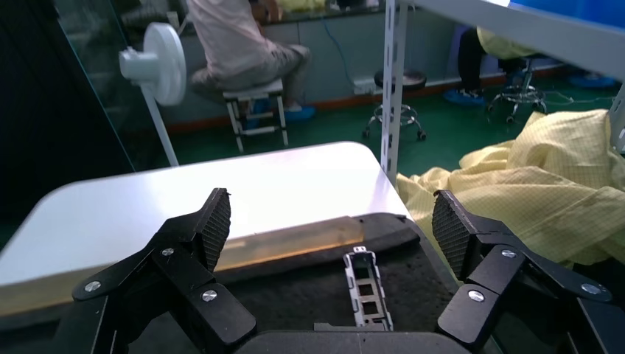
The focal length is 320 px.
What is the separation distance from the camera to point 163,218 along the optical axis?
47.1 centimetres

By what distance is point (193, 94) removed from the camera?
238.5 cm

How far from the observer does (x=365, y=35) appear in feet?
7.698

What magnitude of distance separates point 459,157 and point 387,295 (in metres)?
1.908

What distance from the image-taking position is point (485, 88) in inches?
111.30

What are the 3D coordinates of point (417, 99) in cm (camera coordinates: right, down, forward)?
(87.5, -68.9, 273.6)

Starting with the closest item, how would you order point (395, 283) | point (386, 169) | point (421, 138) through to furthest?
1. point (395, 283)
2. point (386, 169)
3. point (421, 138)

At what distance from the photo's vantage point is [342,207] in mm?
476

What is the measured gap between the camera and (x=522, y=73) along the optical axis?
2633 millimetres

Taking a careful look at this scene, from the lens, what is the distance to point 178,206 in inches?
19.39

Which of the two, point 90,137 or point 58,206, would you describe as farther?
point 90,137

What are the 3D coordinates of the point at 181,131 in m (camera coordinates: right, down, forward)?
(-1.039, -0.383, 2.499)

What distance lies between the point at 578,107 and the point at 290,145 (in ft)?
7.285

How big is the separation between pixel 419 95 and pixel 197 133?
1880mm

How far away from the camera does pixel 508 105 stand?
8.404ft

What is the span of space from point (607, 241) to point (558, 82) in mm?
3207

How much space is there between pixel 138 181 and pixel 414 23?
8.141ft

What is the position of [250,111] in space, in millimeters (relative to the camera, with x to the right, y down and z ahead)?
(-449, -479, 2231)

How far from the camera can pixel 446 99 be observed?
2.713m

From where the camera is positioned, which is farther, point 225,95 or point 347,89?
point 347,89

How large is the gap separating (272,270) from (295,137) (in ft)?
6.618

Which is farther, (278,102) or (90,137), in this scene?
(278,102)

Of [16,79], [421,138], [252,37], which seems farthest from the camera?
[421,138]
